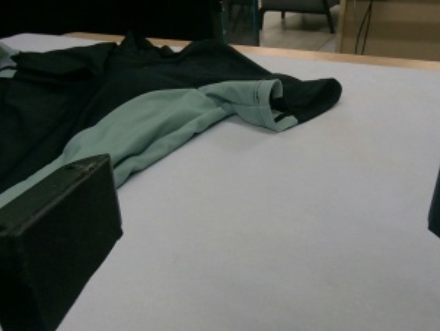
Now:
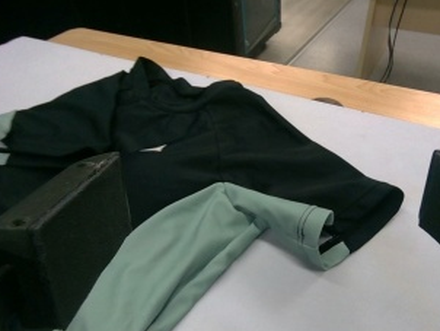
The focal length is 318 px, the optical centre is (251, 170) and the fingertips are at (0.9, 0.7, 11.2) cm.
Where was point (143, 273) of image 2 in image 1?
[127, 126]
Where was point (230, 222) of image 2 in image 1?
[201, 104]
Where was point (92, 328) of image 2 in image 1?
[85, 147]
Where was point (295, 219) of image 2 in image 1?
[251, 87]
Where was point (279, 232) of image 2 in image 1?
[241, 107]
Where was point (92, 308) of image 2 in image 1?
[85, 138]
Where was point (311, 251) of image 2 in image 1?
[264, 110]
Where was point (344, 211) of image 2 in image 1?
[295, 100]
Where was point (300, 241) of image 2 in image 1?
[256, 105]
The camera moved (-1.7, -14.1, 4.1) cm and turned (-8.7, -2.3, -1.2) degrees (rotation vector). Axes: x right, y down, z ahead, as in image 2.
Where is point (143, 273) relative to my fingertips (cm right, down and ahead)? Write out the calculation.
Same point in image 1: (127, 126)
Lens distortion: small
With the camera's turn undone = (127, 126) rotated by (8.7, 2.3, 1.2) degrees = (139, 74)
Shift in y = 74 - 273 = -199 px
Pixels from centre = 74 - 170 = -96 px
Depth = (focal length · move down - pixels from centre · move ahead) / shift = (318 · (-14.1) - (-96) · 4.1) / (-199) = (-4483.8 - (-393.6)) / (-199) = -4090.2 / (-199) = 20.6 cm
Right of the camera = (x - centre x) · depth / focal length = (143 - 251) · 20.6 / 318 = -7.0 cm
Down from the camera = (y - centre y) · depth / focal length = (273 - 170) · 20.6 / 318 = 6.7 cm
Offset = (right, down, depth) - fingertips = (-7.0, 6.7, 20.6) - (0.9, 0.7, 11.2) = (-7.9, 6.0, 9.4) cm
Between the fingers? no
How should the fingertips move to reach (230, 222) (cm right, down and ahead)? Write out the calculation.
Same point in image 1: (201, 104)
Lens distortion: small
With the camera's turn undone = (201, 104) rotated by (8.7, 2.3, 1.2) degrees = (214, 51)
Shift in y = 51 - 222 = -171 px
Pixels from centre = 51 - 170 = -119 px
Depth = (focal length · move down - pixels from centre · move ahead) / shift = (318 · (-14.1) - (-119) · 4.1) / (-171) = (-4483.8 - (-487.9)) / (-171) = -3995.9 / (-171) = 23.4 cm
Right of the camera = (x - centre x) · depth / focal length = (230 - 251) · 23.4 / 318 = -1.5 cm
Down from the camera = (y - centre y) · depth / focal length = (222 - 170) · 23.4 / 318 = 3.8 cm
Offset = (right, down, depth) - fingertips = (-1.5, 3.8, 23.4) - (0.9, 0.7, 11.2) = (-2.4, 3.1, 12.2) cm
Between the fingers? no
